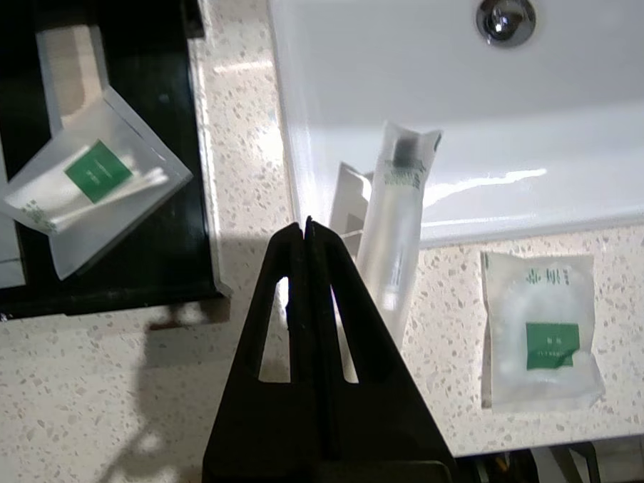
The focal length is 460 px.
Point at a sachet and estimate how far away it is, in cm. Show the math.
Position in the image: (540, 331)
Edge pixels: (538, 256), (548, 409)
Apparent size = √((548 − 538)² + (409 − 256)²) = 153 px
True size ≈ 9.0 cm
Depth = focal length × true size / apparent size = 460 × 9.0 / 153 = 27.1 cm
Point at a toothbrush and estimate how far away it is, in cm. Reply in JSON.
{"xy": [394, 235], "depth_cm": 27.6}
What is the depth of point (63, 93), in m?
0.27
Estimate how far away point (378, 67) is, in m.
0.44
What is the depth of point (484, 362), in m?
0.28
